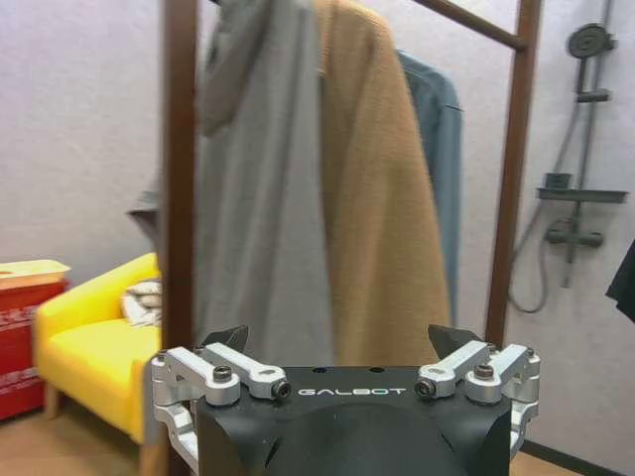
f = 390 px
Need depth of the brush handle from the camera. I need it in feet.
not in view
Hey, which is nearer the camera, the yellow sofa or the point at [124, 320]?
the yellow sofa
